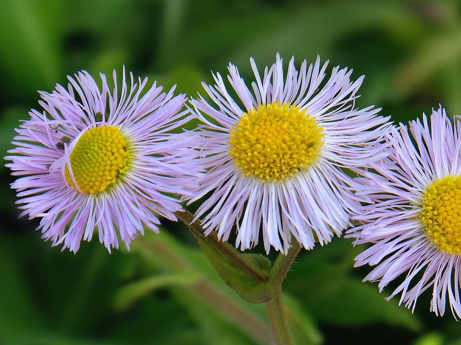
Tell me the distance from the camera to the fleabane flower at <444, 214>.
Roughly 11.2 centimetres.
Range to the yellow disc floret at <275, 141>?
Roughly 11.3 centimetres.
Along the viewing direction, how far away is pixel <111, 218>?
Roughly 10.8 centimetres.
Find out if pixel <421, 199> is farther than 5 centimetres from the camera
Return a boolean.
True
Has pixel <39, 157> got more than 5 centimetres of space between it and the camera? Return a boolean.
True
